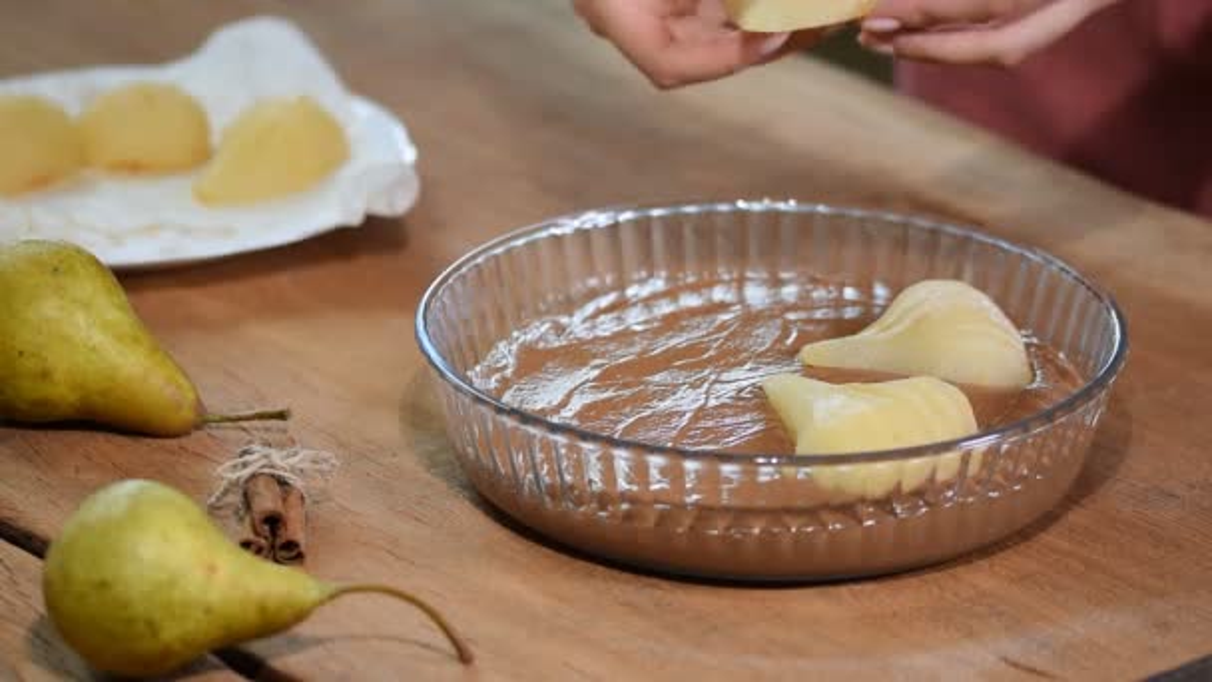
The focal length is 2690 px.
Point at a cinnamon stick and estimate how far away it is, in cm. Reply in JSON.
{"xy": [292, 529], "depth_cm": 106.0}
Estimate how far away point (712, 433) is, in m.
1.09
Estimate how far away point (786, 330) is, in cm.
119.4
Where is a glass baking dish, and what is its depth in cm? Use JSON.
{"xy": [758, 489], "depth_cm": 100.9}
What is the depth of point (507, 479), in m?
1.06
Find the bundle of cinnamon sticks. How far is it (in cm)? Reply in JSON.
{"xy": [274, 519], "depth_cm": 106.7}
